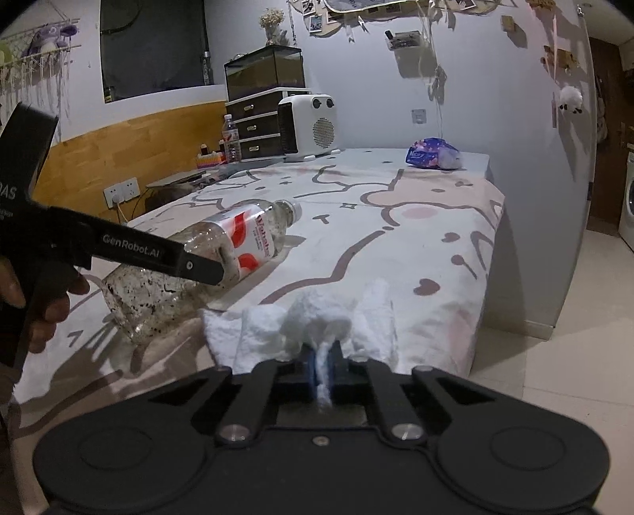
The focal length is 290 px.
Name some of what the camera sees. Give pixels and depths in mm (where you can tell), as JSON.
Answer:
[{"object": "floor", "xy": [555, 357], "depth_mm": 929}, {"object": "crumpled white tissue", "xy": [312, 321]}]

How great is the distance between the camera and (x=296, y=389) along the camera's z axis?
0.09m

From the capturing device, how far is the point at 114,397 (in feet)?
0.49

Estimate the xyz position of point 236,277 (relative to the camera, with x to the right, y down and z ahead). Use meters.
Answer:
(-0.077, 0.002, 0.252)

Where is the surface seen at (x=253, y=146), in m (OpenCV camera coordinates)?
(-0.296, -0.542, 1.142)

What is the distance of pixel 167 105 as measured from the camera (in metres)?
1.10

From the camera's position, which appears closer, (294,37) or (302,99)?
(302,99)

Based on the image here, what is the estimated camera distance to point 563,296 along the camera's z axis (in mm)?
925

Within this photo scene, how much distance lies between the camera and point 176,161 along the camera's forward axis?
1223 millimetres

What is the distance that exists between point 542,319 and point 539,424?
4.392 ft

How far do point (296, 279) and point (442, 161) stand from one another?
0.52 m

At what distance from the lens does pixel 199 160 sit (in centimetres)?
130.0

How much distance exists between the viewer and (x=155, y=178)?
115.2 cm

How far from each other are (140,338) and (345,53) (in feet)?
4.06

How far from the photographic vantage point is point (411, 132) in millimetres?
1000

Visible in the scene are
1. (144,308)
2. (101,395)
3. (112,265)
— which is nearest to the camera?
(101,395)

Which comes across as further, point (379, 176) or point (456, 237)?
point (379, 176)

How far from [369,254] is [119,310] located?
0.23m
